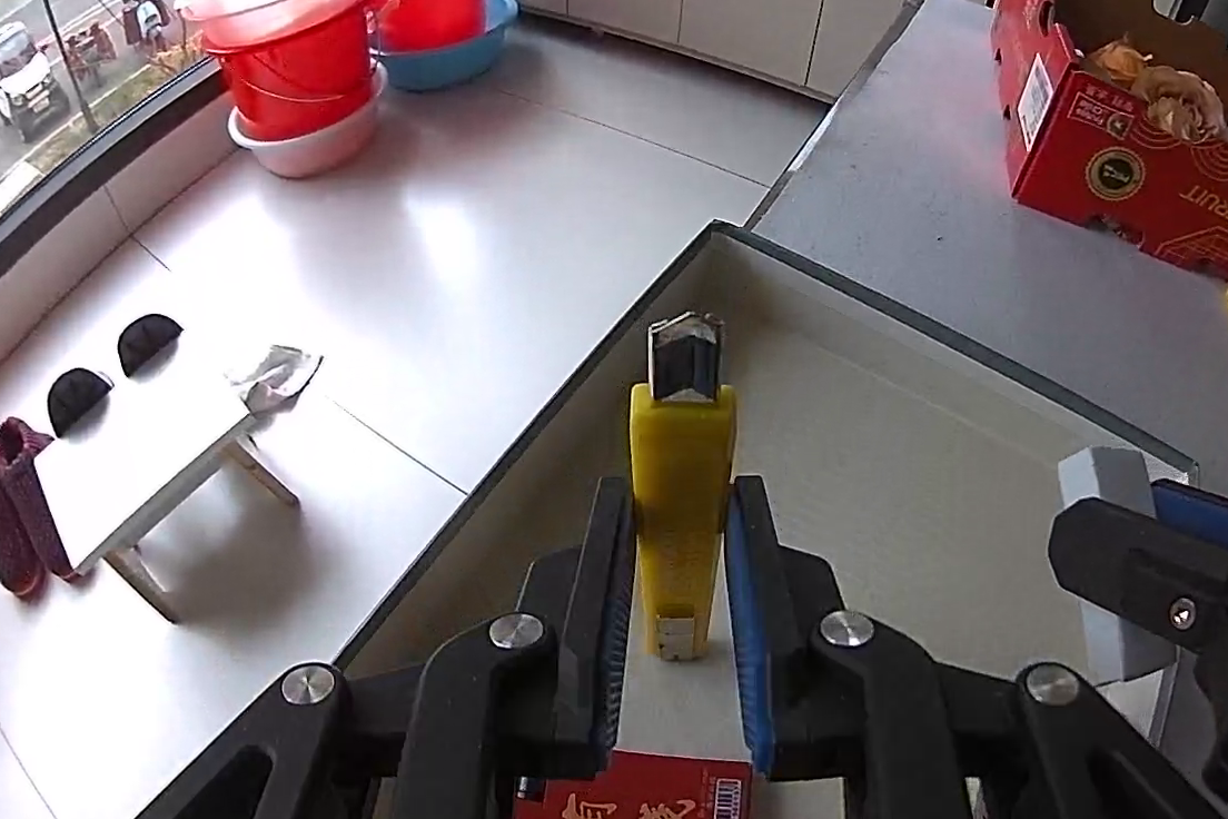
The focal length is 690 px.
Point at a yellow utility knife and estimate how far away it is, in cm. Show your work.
Location: (680, 482)
Opposite edges: (632, 485), (729, 485)
Size in the image = 729 - 632 = 97 px
Physical size ≈ 1.6 cm
Distance from the camera = focal length · physical size / size in the image = 690 · 1.6 / 97 = 11.4 cm
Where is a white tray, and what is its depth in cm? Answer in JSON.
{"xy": [928, 460], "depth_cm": 22.6}
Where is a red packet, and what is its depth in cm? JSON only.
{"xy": [639, 816], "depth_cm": 13.7}
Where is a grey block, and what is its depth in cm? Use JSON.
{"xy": [1100, 482], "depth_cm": 11.9}
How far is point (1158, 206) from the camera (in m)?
0.301
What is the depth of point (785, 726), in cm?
6.5
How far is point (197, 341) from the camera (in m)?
0.650
